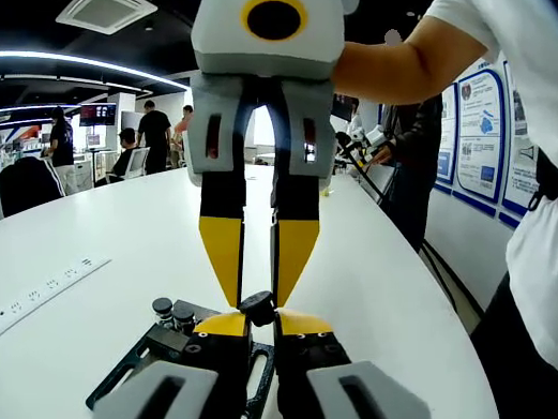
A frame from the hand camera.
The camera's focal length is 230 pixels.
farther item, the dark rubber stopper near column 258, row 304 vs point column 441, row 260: point column 441, row 260
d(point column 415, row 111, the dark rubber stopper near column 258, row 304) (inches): 40.6
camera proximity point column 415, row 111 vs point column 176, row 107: point column 415, row 111
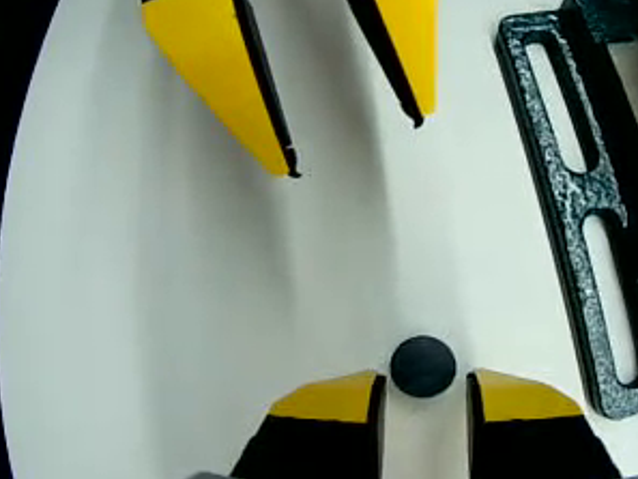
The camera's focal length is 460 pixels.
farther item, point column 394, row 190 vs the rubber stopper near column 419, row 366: point column 394, row 190
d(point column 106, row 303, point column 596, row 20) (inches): 8.6
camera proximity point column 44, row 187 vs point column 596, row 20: point column 596, row 20
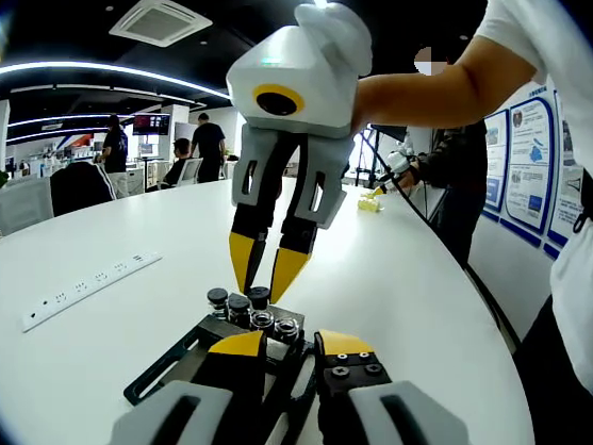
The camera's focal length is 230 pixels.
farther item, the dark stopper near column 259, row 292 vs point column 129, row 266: point column 129, row 266
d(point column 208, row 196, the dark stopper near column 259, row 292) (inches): 31.6
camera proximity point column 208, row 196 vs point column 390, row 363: point column 390, row 363
